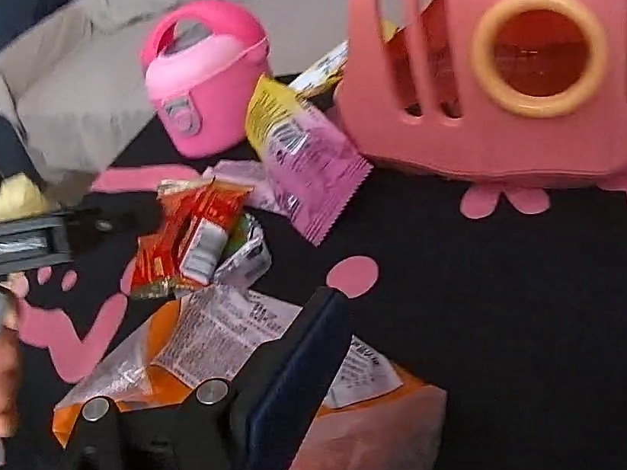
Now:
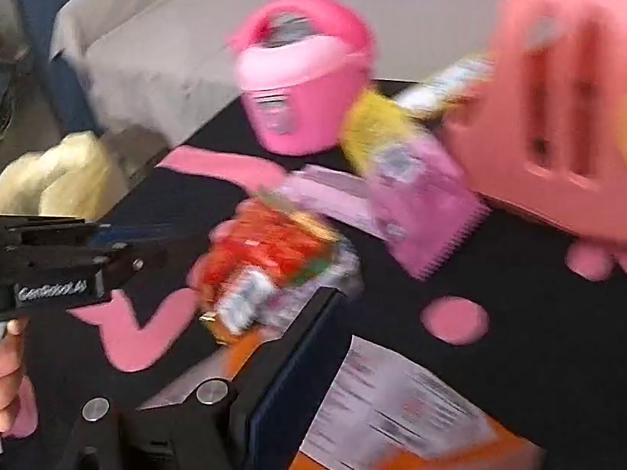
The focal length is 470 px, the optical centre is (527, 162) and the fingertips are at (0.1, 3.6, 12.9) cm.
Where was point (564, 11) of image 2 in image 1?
out of view
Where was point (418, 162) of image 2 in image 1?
[305, 134]
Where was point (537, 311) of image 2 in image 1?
[426, 255]
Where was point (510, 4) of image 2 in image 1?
out of view
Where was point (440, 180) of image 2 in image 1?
[326, 147]
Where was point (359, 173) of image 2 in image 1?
[259, 157]
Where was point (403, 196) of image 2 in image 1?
[294, 168]
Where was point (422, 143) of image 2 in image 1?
[309, 117]
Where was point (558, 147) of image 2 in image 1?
[423, 92]
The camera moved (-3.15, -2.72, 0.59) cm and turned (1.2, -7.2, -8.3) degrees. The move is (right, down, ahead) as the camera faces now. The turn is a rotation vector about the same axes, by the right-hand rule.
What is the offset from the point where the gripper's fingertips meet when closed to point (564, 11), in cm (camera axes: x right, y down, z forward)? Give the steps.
Match in image 1: out of view, so can't triangulate
Depth by eye ≈ 19.4 cm
Right of the camera ≈ 1.6 cm
Down from the camera ≈ -6.5 cm
Offset = (right, down, depth) - fingertips = (1.6, -6.5, 19.4) - (0.1, 3.6, 12.9) = (1.5, -10.1, 6.5) cm
Between the fingers? no
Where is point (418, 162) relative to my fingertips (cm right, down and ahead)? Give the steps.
Match in image 1: (305, 134)
Lens distortion: too large to triangulate
Depth by eye ≈ 26.1 cm
Right of the camera = (x - centre x) × depth / focal length = (418 - 527) × 26.1 / 470 = -6.1 cm
Down from the camera = (y - centre y) × depth / focal length = (162 - 162) × 26.1 / 470 = 0.0 cm
Offset = (right, down, depth) - fingertips = (-6.1, 0.0, 26.1) - (0.1, 3.6, 12.9) = (-6.2, -3.6, 13.2) cm
Between the fingers? no
